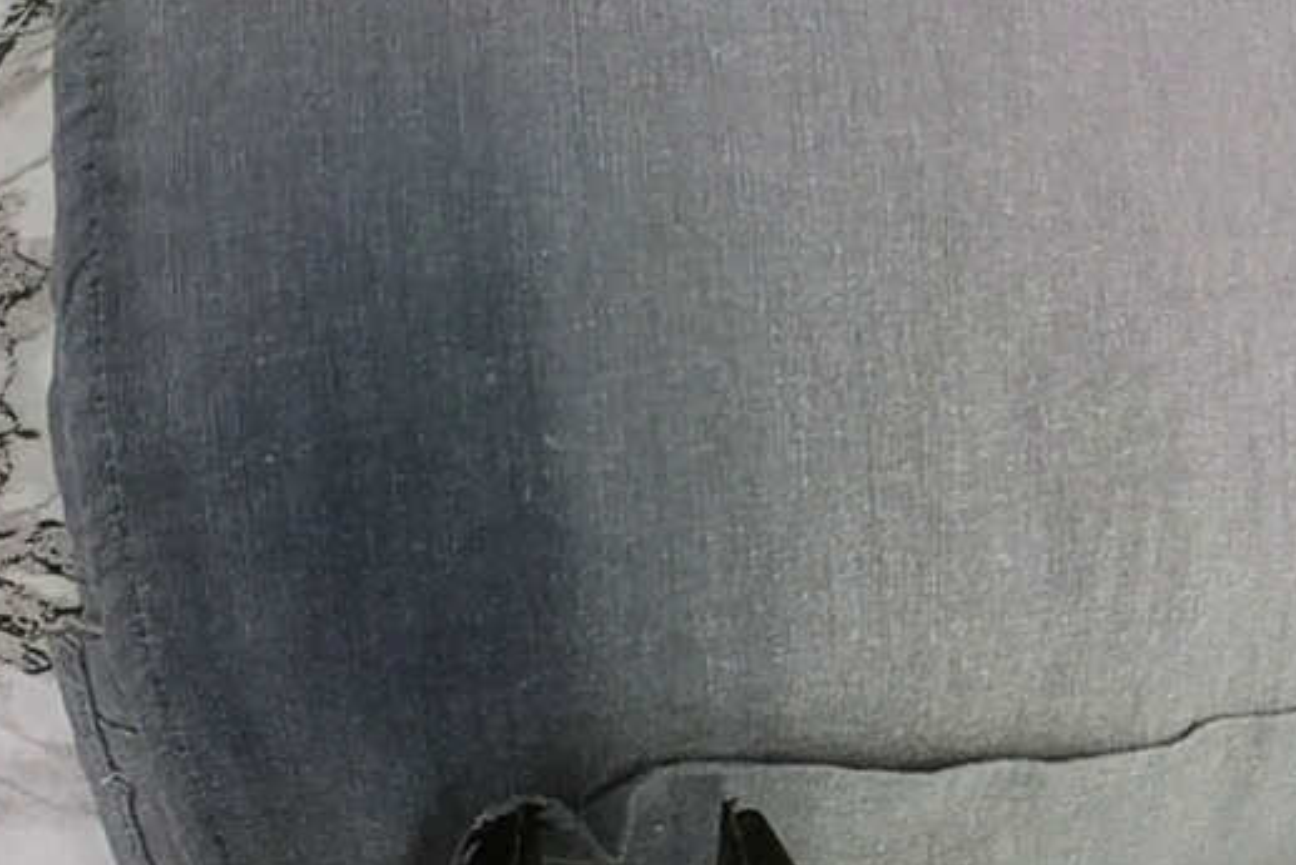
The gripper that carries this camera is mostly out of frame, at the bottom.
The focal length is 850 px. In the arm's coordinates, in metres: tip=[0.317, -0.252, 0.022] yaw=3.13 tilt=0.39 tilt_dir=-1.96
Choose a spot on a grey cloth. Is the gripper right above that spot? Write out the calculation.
Grey cloth: pixel (738, 294)
Spot straight below the gripper: (618, 807)
Error right in the picture: about 0.016 m
Error up in the picture: about 0.066 m
Picture right, in the arm's axes = (cos(yaw), sin(yaw)) = (cos(3.13), sin(3.13)) = (-1.000, 0.012)
Picture up, in the arm's axes = (-sin(yaw), cos(yaw)) = (-0.012, -1.000)
Move = error right * picture right + error up * picture up = 0.016 * (-1.000, 0.012) + 0.066 * (-0.012, -1.000) = (-0.017, -0.066) m
Goal = tip + move = (0.317, -0.252) + (-0.017, -0.066) = (0.300, -0.318) m
Distance to move = sqrt((-0.017)^2 + (-0.066)^2) = 0.068 m
Lined up (within 0.02 m)? 0.068 >= 0.02, so no
